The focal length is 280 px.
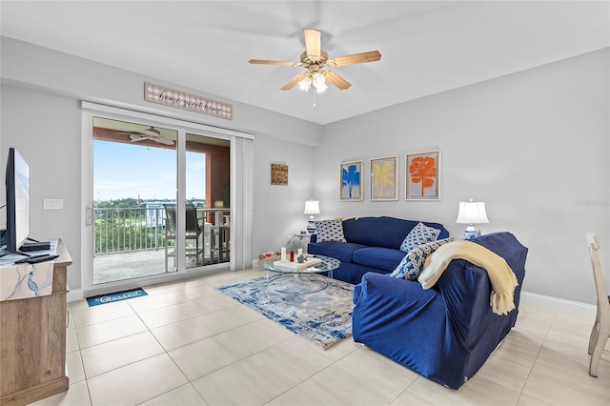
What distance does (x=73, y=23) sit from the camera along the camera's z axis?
2.51 meters

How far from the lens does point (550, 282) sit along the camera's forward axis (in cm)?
320

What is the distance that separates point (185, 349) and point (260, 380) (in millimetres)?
767

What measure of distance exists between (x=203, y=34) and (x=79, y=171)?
7.31ft

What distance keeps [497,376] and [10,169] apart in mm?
3430

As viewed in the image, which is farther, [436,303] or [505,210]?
[505,210]

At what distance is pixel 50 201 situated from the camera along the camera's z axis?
3.15 meters

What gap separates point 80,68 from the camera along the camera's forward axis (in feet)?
10.2

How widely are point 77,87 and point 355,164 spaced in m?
4.07

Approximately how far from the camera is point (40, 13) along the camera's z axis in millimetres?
2375

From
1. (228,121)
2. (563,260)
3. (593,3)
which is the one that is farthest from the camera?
(228,121)

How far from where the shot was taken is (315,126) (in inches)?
222

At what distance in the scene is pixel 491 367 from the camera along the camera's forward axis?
206 centimetres

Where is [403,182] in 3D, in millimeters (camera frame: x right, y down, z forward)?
(1595, -331, 4520)

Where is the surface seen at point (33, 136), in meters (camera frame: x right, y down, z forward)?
(-2.96, -0.72, 3.05)

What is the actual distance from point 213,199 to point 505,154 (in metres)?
4.32

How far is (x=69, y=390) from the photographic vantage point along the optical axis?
178 cm

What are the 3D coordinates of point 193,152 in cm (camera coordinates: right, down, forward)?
(-178, -81, 443)

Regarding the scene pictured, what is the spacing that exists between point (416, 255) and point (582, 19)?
2557mm

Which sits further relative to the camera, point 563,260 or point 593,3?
point 563,260

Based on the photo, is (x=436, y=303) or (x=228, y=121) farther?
(x=228, y=121)

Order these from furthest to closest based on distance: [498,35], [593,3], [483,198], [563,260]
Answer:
[483,198] > [563,260] > [498,35] > [593,3]

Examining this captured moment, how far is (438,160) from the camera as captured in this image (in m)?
4.10
